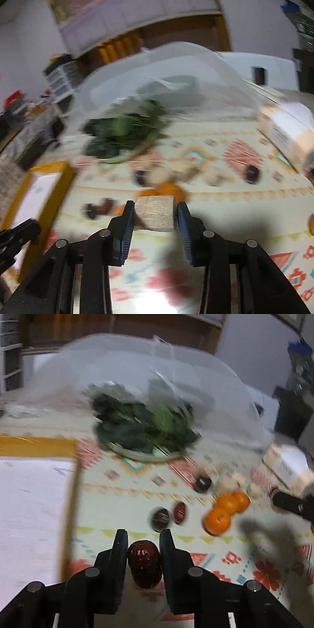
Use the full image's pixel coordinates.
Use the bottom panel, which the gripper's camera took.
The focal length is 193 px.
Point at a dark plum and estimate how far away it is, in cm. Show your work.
Location: (160, 518)
Endpoints: (150, 520), (170, 520)
Span in the image = 170 - 150 = 20 px
Actual span ≈ 2.3 cm
Depth = focal length * actual span / span in the image = 193 * 2.3 / 20 = 22.2 cm
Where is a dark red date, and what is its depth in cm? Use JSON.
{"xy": [144, 565], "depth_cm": 10.0}
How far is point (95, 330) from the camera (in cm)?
108.0
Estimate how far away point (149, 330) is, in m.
1.093
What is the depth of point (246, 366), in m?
1.176
